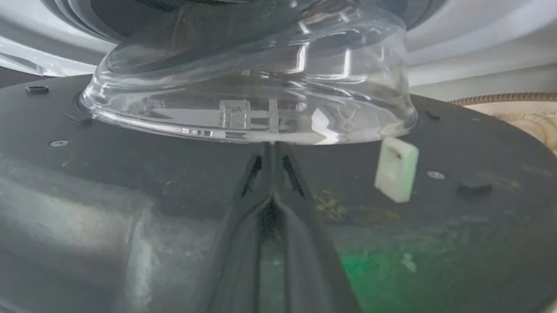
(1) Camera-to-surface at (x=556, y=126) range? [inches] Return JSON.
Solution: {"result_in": 15.1}
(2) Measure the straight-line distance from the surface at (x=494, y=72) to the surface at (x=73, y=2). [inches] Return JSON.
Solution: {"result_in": 21.5}
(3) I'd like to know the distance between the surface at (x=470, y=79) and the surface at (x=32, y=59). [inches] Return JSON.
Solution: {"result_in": 25.0}
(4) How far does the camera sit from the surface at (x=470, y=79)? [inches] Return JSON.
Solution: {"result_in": 19.5}
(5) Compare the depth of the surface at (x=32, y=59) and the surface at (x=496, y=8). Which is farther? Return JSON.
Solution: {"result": "surface at (x=32, y=59)"}
